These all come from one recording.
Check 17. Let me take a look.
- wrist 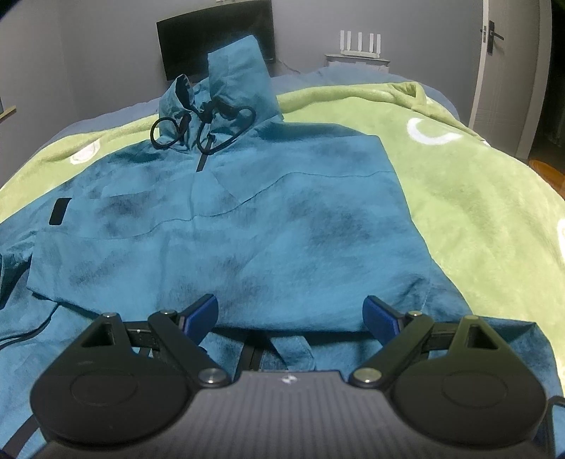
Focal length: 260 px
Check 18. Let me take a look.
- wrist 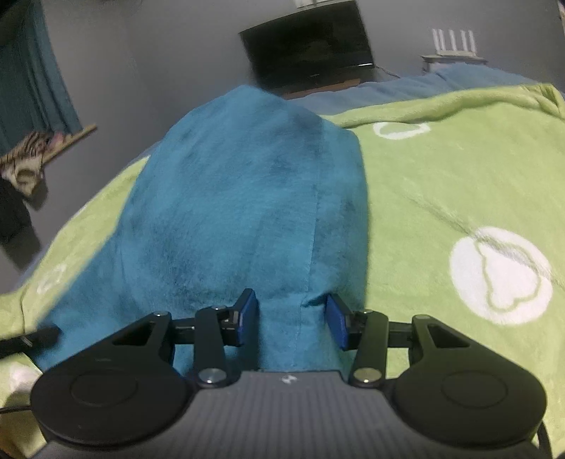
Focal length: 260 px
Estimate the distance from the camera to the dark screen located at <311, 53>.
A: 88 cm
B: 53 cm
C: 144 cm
C

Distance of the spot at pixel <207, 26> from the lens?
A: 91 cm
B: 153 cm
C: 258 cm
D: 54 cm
B

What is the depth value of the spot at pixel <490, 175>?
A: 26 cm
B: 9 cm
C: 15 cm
A

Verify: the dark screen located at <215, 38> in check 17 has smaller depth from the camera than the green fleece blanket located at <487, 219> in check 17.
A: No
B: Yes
A

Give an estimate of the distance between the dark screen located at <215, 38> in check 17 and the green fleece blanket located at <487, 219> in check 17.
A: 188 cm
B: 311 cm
A

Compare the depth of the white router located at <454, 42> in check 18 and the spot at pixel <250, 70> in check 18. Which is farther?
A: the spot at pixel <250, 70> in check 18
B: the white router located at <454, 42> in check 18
A

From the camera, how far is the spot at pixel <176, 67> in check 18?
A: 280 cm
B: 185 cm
B

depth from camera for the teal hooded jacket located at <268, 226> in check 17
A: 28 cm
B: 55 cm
A

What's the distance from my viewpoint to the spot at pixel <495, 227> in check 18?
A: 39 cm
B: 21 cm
B

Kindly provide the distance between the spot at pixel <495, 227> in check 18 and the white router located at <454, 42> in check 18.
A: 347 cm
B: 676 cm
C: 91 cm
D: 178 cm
D

